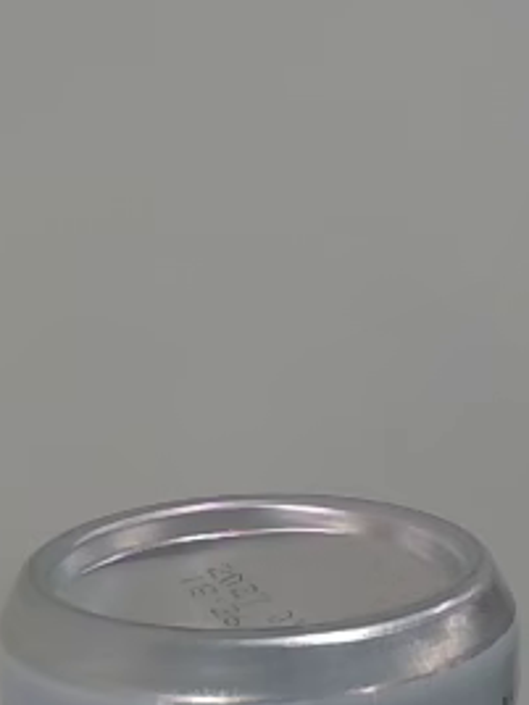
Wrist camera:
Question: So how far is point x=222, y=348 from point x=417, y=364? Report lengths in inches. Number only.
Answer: 3.1

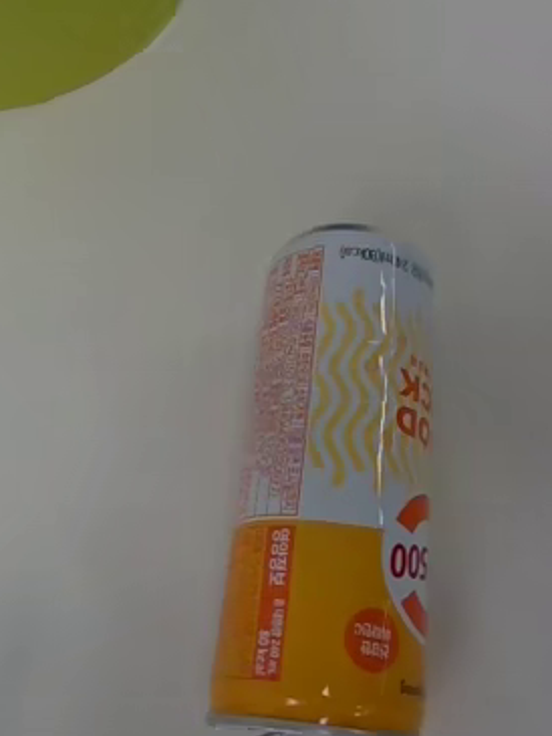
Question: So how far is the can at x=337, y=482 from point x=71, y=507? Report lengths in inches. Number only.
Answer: 4.1

